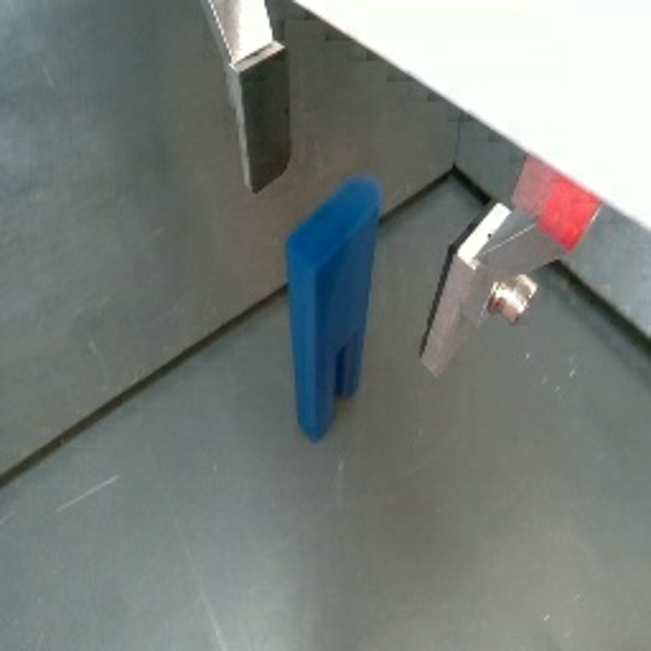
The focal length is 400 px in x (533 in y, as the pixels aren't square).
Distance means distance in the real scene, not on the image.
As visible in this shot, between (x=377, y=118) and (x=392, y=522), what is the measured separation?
19.0 centimetres

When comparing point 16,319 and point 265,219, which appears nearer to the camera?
point 16,319

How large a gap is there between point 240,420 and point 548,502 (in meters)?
0.157

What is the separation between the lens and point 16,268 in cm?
18.7

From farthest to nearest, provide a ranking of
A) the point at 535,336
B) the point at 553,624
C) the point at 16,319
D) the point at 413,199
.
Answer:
the point at 413,199, the point at 535,336, the point at 16,319, the point at 553,624

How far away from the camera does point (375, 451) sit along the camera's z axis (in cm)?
20.5

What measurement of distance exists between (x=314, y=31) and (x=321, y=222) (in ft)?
0.486

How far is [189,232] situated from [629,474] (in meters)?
0.247

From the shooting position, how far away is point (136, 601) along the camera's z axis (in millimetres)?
174

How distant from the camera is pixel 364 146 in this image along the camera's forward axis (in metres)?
0.262

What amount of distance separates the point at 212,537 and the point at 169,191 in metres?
0.135

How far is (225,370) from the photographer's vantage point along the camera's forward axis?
0.228 meters

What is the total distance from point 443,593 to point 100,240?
0.208m

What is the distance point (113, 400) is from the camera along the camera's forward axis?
0.212 m

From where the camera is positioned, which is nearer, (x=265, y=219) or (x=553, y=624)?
(x=553, y=624)

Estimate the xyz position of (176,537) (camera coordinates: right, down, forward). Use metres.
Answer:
(-0.066, 0.074, 0.186)

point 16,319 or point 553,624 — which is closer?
point 553,624

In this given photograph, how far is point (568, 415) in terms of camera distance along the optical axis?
213 millimetres

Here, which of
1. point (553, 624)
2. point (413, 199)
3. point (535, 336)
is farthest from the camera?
point (413, 199)

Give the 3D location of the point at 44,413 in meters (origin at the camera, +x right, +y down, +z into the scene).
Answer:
(-0.138, 0.032, 0.198)

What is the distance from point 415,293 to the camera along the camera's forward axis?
25.2 centimetres

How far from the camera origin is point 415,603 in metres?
0.173

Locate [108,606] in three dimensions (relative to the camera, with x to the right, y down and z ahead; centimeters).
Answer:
(-9.2, 9.2, 17.3)
